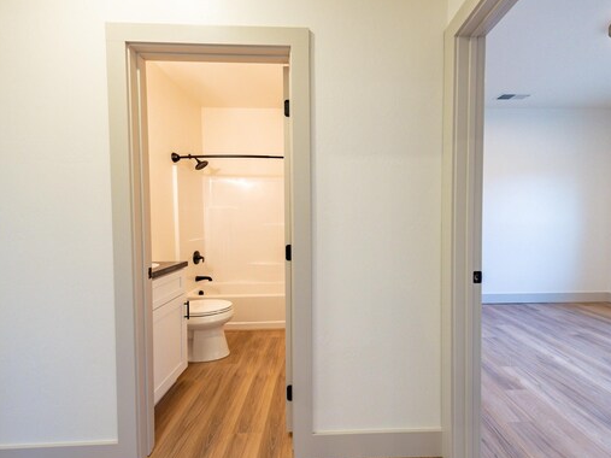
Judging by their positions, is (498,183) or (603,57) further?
(498,183)

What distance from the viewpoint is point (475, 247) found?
1.24 m

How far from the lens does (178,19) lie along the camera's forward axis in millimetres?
1355

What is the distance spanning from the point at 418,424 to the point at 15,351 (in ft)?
6.31

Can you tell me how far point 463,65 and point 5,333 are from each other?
93.7 inches

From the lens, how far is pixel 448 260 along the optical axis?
1288 millimetres

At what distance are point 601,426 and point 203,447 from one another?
218 cm

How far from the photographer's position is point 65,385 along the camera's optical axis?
1.42 m

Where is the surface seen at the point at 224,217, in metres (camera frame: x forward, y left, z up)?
(3.52, 0.94, 0.14)

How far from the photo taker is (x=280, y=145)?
349cm

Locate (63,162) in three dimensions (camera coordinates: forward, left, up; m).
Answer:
(1.38, 1.08, 0.30)

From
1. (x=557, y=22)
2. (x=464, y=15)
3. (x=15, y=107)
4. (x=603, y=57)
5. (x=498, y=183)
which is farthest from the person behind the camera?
(x=498, y=183)

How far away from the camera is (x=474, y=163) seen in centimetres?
122

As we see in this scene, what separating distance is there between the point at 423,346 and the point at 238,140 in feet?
9.81

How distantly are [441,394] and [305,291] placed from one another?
33.1 inches

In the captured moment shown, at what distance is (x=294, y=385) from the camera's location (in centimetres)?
139

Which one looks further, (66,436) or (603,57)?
(603,57)

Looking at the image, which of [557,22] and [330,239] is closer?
[330,239]

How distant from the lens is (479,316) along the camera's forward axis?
4.12 ft

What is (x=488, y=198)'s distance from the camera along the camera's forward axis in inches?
142

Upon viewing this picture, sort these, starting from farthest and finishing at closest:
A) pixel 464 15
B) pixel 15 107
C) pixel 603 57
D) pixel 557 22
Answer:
pixel 603 57, pixel 557 22, pixel 15 107, pixel 464 15

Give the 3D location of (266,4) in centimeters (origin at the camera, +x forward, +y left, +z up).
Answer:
(135, 17, 104)

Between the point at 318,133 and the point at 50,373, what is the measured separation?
1.67m
